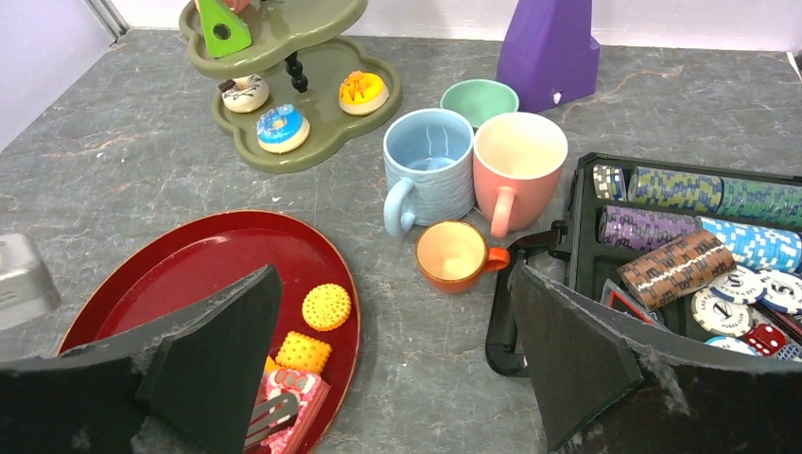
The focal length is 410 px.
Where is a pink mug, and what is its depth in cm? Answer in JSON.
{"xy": [522, 141], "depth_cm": 39.2}
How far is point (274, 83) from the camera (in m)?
0.624
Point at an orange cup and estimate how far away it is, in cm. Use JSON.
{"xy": [455, 255], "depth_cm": 36.9}
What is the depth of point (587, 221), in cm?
36.9
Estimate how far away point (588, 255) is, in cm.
35.1
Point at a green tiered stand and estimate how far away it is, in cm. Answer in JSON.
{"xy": [296, 27], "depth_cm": 44.3}
